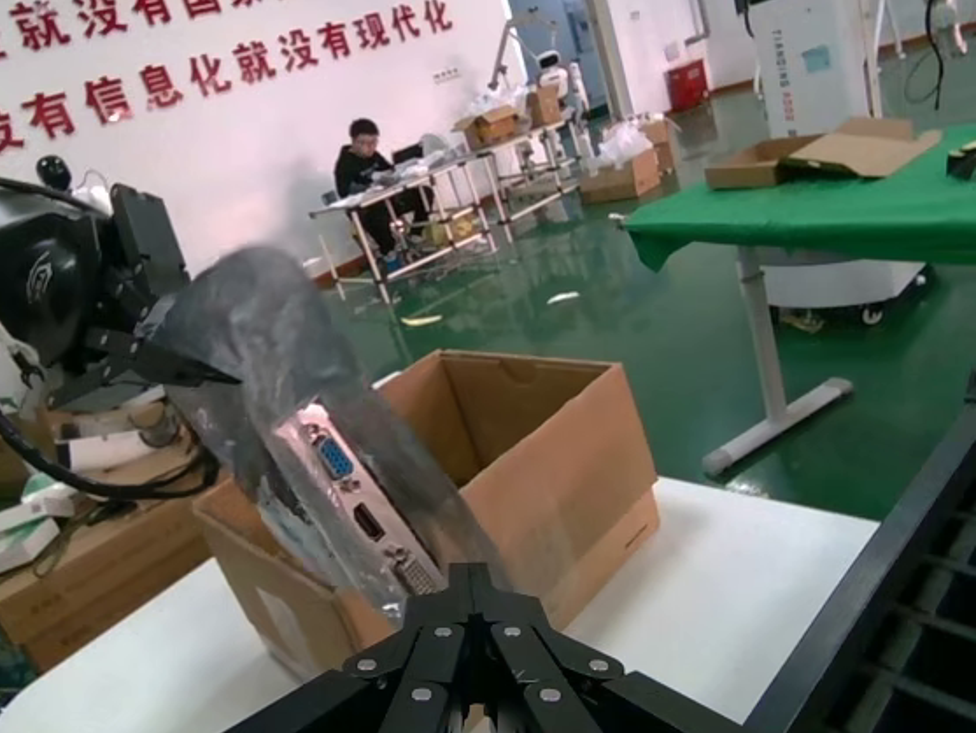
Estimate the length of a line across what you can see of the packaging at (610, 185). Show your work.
Actual size ~ 54.8 cm
Endpoints: (582, 197), (657, 167)
Size in the image = sqrt((657 - 582)**2 + (197 - 167)**2) = 81 px
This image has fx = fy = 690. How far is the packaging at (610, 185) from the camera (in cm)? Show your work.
Distance from the camera = focal length * actual size / size in the image = 690 * 54.8 / 81 = 466.8 cm
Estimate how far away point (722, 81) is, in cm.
738.8
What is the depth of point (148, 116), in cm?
461.5
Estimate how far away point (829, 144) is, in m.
1.45
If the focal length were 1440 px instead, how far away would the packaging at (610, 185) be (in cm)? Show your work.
Distance from the camera = focal length * actual size / size in the image = 1440 * 54.8 / 81 = 974.2 cm
